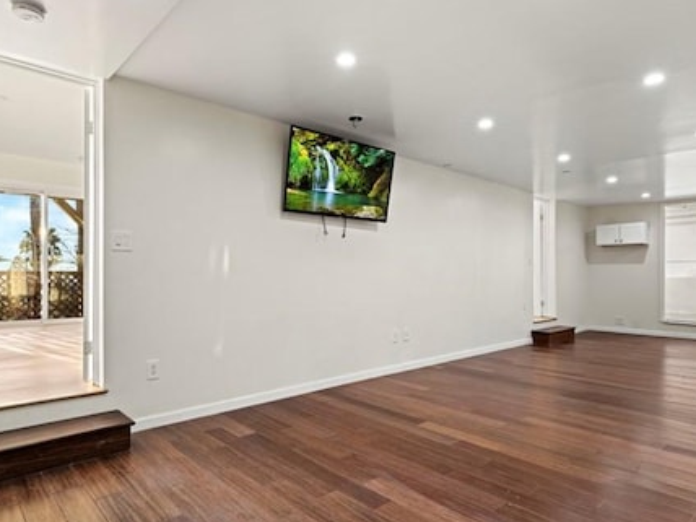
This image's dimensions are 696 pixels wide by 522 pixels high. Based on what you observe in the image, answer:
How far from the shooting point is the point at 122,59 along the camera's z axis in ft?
9.41

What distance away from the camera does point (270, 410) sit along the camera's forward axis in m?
3.66

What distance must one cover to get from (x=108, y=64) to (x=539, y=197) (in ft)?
22.8

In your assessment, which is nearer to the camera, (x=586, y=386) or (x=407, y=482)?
(x=407, y=482)

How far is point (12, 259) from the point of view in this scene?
7522 millimetres

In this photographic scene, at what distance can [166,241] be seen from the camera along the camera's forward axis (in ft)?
11.2

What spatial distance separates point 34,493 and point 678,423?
4.25m

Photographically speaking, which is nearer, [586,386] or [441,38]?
[441,38]

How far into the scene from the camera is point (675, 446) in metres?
2.84

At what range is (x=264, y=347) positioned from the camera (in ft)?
12.9

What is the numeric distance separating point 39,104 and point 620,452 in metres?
5.69

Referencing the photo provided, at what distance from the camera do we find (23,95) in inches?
164

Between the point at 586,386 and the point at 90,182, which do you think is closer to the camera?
the point at 90,182

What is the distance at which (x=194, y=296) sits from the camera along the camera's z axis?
3529 millimetres

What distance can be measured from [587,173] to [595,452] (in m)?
4.38

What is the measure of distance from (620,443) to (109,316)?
11.8 ft

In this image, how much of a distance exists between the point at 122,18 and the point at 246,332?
7.77 feet

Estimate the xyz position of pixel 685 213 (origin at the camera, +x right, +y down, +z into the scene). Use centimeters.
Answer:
(608, -84, 798)

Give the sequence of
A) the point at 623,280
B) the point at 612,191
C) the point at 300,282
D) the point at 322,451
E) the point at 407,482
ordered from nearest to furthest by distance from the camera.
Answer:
the point at 407,482 < the point at 322,451 < the point at 300,282 < the point at 612,191 < the point at 623,280

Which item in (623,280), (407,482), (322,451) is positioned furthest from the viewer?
(623,280)

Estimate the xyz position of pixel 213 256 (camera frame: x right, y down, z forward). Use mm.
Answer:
(-1092, -33, 3654)

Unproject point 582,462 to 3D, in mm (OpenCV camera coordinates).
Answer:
(1409, 1212, 2601)

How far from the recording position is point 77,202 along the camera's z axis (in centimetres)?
813
